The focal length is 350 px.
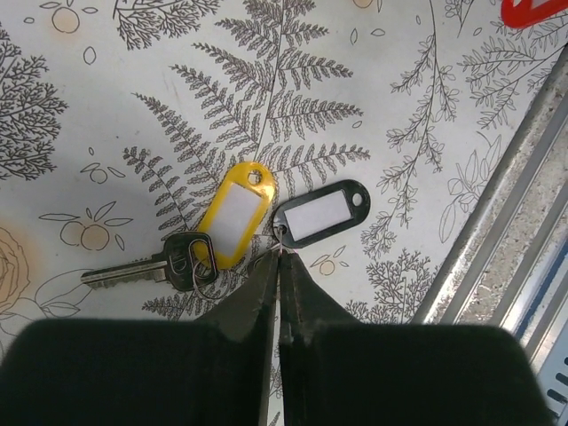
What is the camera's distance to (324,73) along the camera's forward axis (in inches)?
5.98

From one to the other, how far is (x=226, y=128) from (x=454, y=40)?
0.120 m

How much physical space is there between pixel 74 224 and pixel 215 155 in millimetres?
61

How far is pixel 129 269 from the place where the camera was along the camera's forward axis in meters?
0.138

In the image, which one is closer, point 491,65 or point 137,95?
point 137,95

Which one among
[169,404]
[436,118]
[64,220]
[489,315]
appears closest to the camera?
[169,404]

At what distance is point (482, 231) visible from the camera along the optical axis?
0.182 metres

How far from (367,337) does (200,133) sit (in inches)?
4.95

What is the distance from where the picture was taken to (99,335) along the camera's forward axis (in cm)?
3.3

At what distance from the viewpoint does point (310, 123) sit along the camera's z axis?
0.500 feet

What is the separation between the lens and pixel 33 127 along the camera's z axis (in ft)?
0.415

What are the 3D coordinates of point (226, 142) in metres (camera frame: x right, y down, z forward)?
(-0.025, -0.032, 0.144)

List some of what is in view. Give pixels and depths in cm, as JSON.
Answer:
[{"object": "worktop", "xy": [426, 71], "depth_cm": 16.4}, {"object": "black tag", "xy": [321, 213], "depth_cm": 15.8}]

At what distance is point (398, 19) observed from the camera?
158 millimetres

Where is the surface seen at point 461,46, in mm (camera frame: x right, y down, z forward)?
(86, -84, 168)

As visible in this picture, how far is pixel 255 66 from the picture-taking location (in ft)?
0.473

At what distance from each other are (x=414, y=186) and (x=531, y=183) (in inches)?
2.89

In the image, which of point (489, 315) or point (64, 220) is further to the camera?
point (489, 315)
